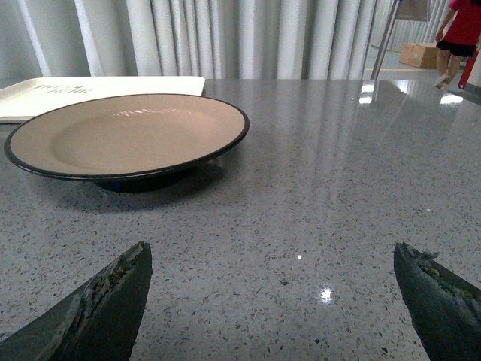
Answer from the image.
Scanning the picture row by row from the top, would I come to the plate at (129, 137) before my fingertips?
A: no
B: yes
B
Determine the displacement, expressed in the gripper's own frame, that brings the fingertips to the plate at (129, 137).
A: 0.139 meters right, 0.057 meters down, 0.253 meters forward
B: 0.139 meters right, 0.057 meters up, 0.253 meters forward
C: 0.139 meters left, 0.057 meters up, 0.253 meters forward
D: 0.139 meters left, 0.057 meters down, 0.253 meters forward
D
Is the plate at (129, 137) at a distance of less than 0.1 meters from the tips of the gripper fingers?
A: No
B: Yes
A
